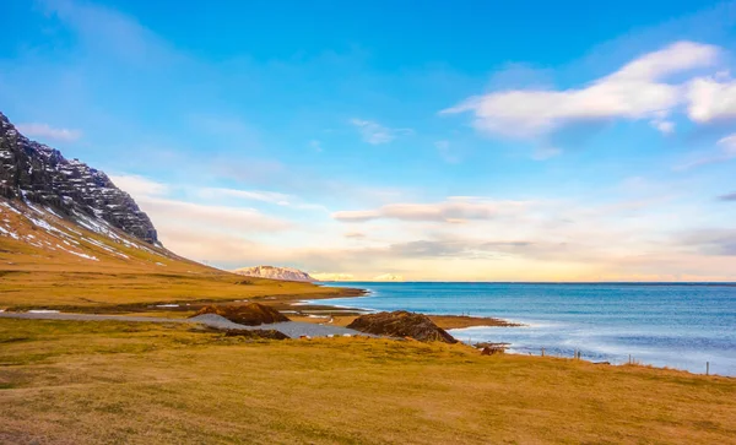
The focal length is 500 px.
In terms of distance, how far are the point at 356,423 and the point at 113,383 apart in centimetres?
1090

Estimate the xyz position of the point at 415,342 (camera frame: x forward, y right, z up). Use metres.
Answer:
(47.31, 4.45, -11.33)

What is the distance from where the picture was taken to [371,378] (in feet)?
87.4

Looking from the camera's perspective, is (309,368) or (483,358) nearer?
(309,368)

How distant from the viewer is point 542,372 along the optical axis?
31.0m

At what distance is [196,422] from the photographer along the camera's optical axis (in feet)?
50.5

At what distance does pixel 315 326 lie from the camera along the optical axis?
229 feet

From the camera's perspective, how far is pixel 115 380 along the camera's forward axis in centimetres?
2155

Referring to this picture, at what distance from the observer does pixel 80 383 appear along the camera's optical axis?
67.6 feet

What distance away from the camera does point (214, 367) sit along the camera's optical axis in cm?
2769

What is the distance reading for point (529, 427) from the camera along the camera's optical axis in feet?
58.8

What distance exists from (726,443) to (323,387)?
15.6m

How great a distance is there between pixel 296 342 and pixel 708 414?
30357mm

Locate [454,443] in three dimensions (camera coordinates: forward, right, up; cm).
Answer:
(1537, 265, -676)

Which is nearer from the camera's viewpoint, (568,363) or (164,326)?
(568,363)

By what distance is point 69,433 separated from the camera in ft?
43.5

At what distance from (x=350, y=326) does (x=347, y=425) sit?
54.8 meters

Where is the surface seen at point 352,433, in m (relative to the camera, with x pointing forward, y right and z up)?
(15.63, -0.48, -6.57)

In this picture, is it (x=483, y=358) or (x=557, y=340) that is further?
(x=557, y=340)

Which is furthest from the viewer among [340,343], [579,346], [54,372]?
[579,346]

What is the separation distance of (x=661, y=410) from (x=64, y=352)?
3292 centimetres

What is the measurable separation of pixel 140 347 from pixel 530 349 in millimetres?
49735

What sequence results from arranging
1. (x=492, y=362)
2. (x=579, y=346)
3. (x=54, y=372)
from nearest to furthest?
1. (x=54, y=372)
2. (x=492, y=362)
3. (x=579, y=346)
